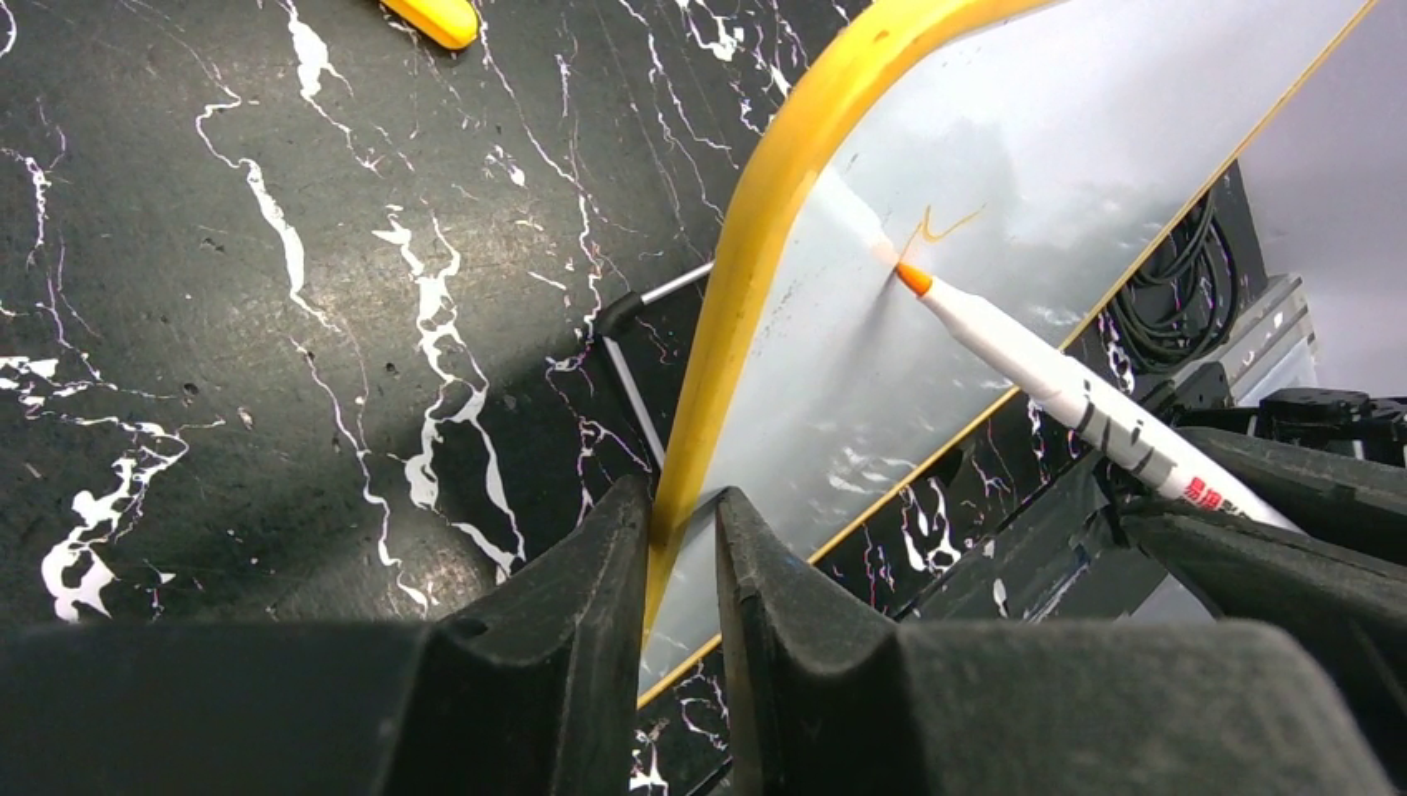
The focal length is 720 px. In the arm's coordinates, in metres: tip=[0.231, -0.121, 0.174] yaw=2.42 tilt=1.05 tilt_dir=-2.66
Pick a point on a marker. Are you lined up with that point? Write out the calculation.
Marker: pixel (1062, 385)
Where the gripper would land if lowered vertically: (470, 473)
Gap right in the picture ≈ 0.040 m
Gap up in the picture ≈ 0.019 m
Picture right, in the arm's axes = (cos(yaw), sin(yaw)) = (cos(2.42), sin(2.42)) = (-0.751, 0.661)
Picture up, in the arm's axes = (-sin(yaw), cos(yaw)) = (-0.661, -0.751)
Move = gap right * picture right + gap up * picture up = 0.040 * (-0.751, 0.661) + 0.019 * (-0.661, -0.751) = (-0.043, 0.012) m
New position = tip + move = (0.231, -0.121) + (-0.043, 0.012) = (0.188, -0.109) m
Length of the move = sqrt((-0.043)^2 + 0.012^2) = 0.045 m
Lined up (within 0.02 m)? 0.045 >= 0.02, so no
